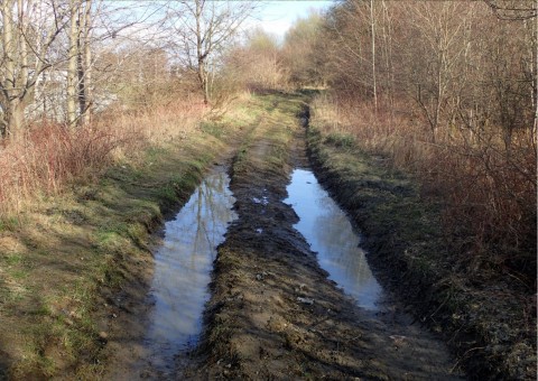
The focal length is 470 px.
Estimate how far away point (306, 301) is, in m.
5.430
